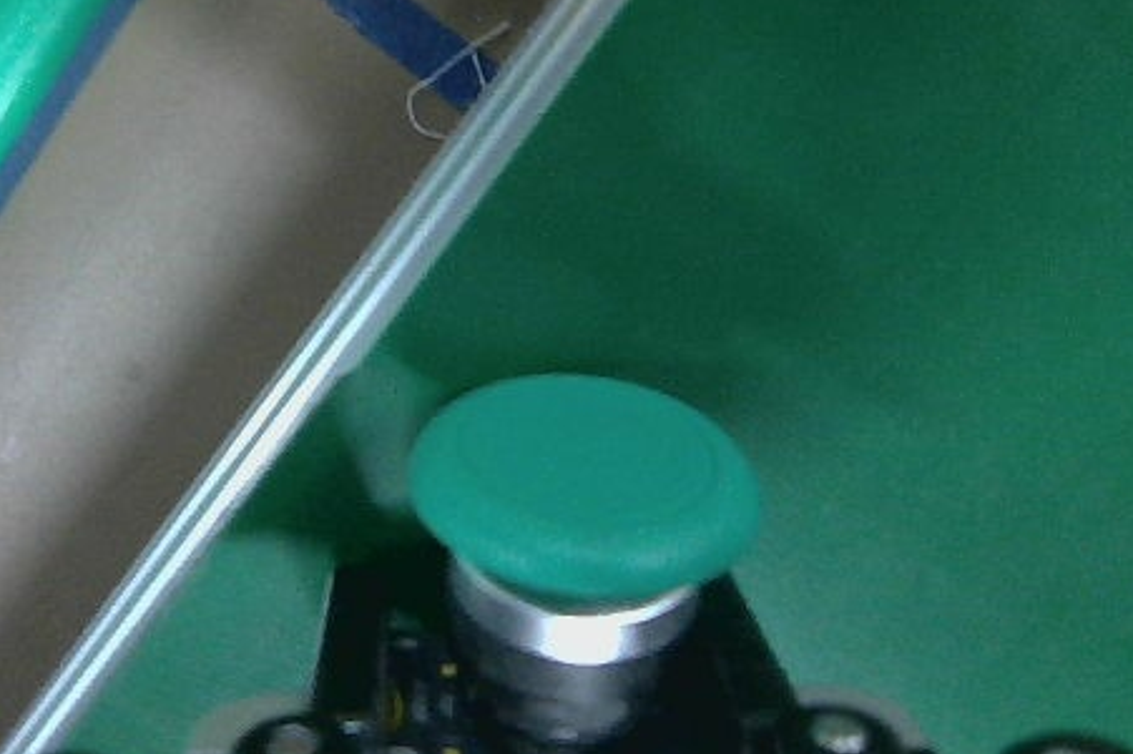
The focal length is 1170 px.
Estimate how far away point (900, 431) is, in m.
0.157
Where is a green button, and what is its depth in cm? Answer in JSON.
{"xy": [574, 486], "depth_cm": 13.3}
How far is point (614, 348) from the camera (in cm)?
15.0
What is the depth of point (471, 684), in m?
0.129
